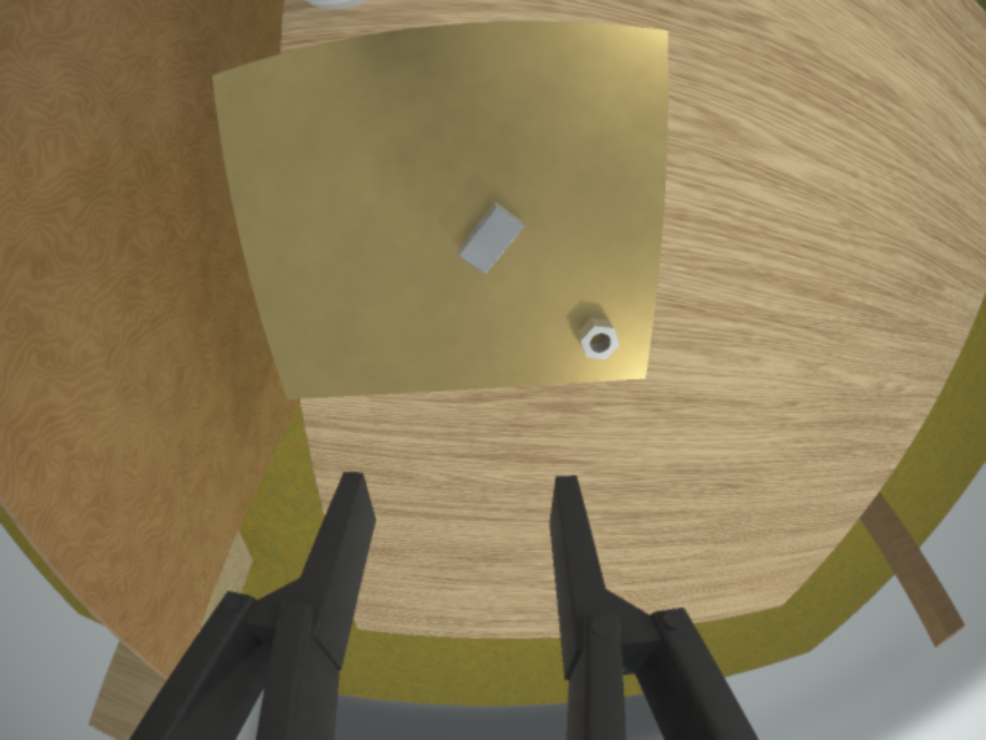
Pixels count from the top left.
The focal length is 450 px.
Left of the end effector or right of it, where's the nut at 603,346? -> Right
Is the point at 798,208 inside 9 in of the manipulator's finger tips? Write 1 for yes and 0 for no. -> 0
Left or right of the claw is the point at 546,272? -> Right
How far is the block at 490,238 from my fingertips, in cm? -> 25.4 cm
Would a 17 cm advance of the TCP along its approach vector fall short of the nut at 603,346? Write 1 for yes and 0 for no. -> 1
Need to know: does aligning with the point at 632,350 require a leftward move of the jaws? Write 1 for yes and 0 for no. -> 0
